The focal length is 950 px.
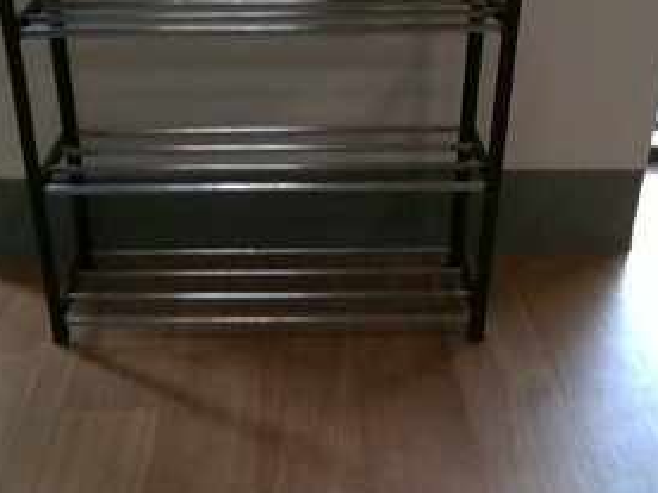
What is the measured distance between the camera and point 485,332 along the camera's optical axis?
3.887 ft

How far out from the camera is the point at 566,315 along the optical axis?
122.7cm

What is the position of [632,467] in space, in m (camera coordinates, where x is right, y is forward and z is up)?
(0.300, 0.926, -0.219)

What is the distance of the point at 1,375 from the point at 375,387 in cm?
42.5

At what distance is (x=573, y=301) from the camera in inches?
49.72

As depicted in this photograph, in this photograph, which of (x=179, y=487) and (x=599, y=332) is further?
(x=599, y=332)

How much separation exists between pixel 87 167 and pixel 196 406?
43.2 centimetres

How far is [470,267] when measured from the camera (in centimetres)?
132.8

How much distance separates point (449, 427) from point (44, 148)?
69.7cm

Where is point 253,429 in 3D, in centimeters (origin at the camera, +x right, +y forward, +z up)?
(-7.8, 97.6, -19.2)

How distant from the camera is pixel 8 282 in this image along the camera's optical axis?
50.37 inches

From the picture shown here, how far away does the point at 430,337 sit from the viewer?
1169 mm

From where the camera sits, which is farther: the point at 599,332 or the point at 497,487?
the point at 599,332

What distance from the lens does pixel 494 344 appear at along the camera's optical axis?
3.797 ft

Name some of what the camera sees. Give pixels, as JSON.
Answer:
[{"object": "grey-skirted wall", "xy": [573, 36]}, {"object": "shoe rack", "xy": [265, 155]}]

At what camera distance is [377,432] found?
3.206 ft

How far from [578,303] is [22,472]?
0.735 meters
